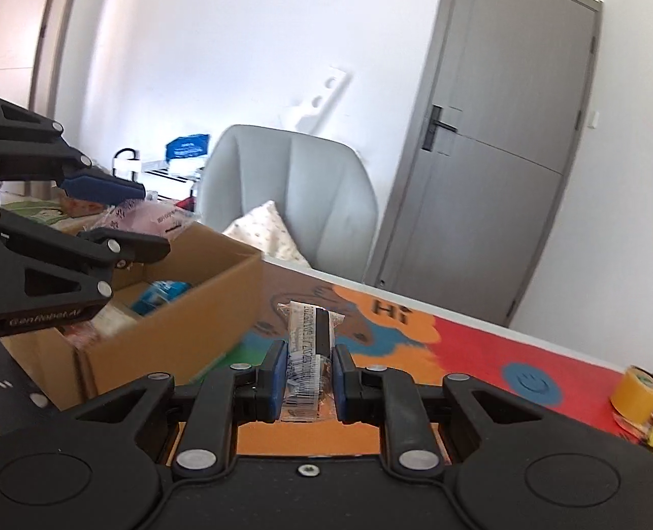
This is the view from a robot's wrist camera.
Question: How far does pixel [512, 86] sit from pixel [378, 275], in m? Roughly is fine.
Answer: 1.26 m

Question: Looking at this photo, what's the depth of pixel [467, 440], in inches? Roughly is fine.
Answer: 3 in

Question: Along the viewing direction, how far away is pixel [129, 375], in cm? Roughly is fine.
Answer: 21 cm

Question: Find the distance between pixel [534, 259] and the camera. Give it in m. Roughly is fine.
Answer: 1.84 m

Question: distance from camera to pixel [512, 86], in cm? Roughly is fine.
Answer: 160 cm

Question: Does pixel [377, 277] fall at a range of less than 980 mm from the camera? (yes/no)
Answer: No

